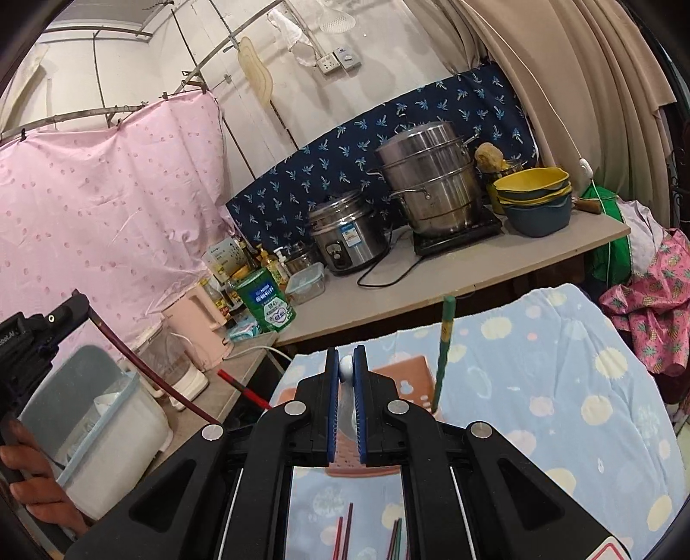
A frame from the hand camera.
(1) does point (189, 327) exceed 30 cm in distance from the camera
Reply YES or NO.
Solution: YES
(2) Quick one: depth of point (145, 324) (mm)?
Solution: approx. 714 mm
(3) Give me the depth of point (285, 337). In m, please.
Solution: approx. 0.763 m
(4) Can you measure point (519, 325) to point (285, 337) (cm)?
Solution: approx. 61.0 cm
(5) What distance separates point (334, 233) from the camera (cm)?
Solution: approx. 88.5 cm
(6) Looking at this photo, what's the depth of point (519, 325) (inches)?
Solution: approx. 16.1 in
